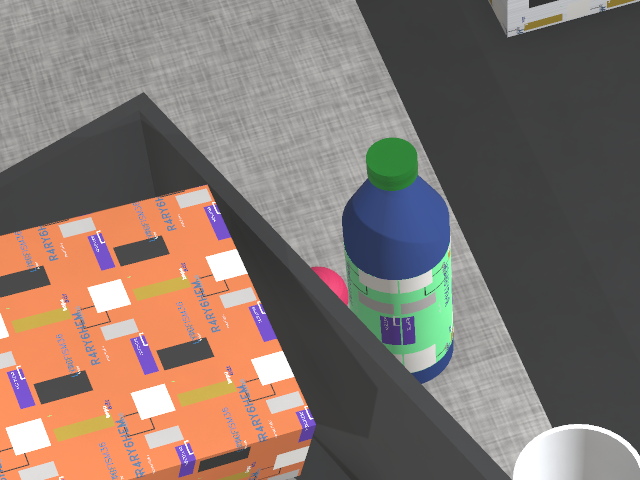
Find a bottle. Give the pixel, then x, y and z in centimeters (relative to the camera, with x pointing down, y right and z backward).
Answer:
[401, 260], at (1.2, 4.8, -131.6)

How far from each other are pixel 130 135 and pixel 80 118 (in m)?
0.23

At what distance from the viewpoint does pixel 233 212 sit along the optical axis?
1.30 meters

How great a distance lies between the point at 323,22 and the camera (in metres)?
1.62

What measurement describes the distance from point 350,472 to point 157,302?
207 millimetres

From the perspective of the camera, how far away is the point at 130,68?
1608 mm

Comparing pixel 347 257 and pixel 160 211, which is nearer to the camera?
pixel 160 211

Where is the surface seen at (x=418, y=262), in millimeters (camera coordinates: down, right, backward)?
(13, 58, -1321)

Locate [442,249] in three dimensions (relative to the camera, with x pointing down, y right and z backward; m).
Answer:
(0.006, 0.073, -1.332)

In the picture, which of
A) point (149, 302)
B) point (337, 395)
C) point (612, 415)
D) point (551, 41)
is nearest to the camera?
point (149, 302)

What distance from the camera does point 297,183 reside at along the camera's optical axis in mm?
1530

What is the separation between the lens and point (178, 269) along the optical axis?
1240 mm

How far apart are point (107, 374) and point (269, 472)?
0.11 metres

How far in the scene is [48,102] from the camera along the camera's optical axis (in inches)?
62.71

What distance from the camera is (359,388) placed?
4.163 ft

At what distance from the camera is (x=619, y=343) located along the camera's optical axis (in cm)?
243.2

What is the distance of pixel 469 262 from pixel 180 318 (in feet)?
1.02

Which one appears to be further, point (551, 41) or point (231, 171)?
point (551, 41)
